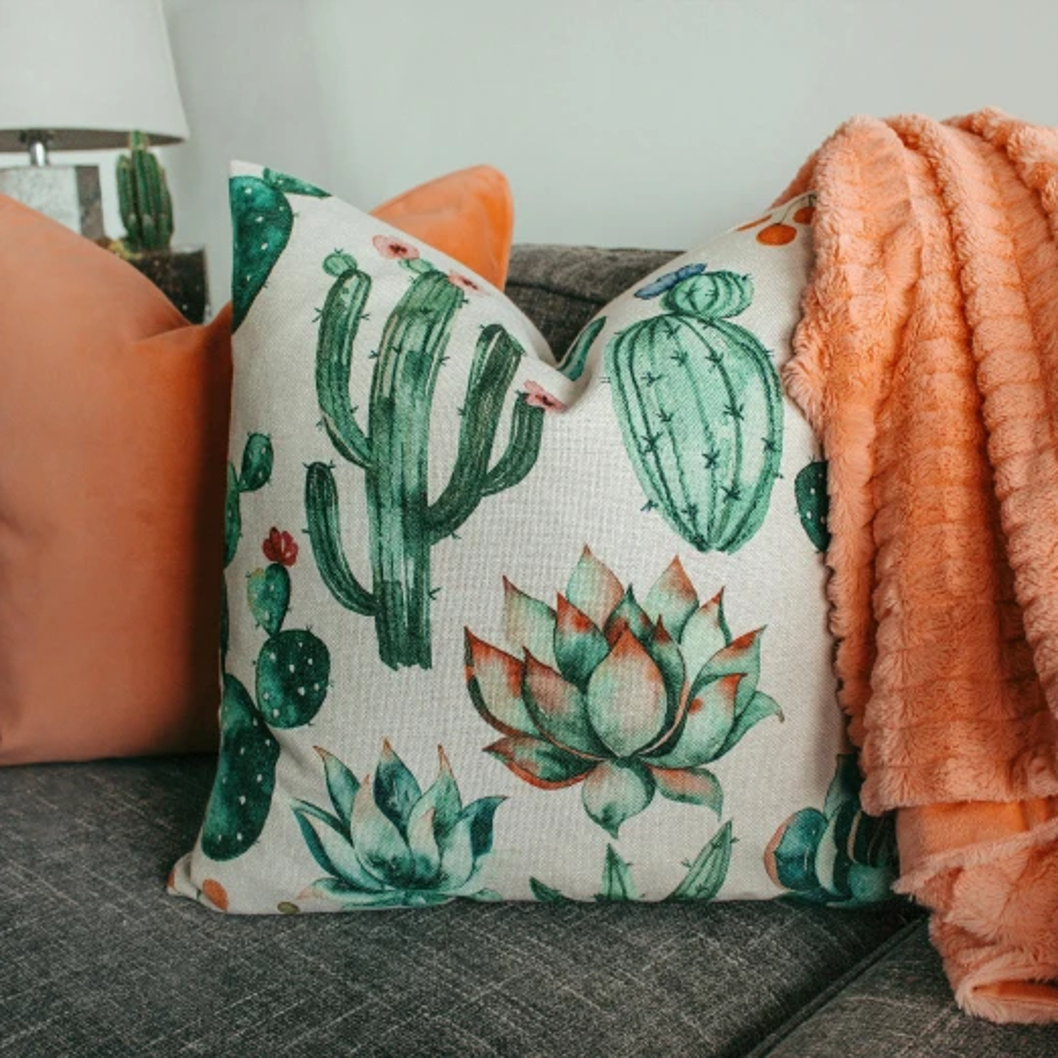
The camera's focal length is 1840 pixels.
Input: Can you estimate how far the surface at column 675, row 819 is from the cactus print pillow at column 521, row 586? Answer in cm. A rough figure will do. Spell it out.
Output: Eighteen centimetres.
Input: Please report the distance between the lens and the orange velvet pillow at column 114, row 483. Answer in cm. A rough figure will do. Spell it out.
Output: One hundred thirty-seven centimetres.
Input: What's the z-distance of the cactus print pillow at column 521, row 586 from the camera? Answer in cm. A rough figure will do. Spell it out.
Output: One hundred sixteen centimetres.
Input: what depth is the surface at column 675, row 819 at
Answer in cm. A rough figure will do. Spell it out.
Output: One hundred seventeen centimetres.
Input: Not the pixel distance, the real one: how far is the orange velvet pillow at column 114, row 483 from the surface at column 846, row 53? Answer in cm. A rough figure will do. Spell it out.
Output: Eighty centimetres.
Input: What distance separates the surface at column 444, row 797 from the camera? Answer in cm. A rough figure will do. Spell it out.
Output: One hundred eighteen centimetres.
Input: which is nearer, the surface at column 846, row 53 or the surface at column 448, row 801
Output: The surface at column 448, row 801.
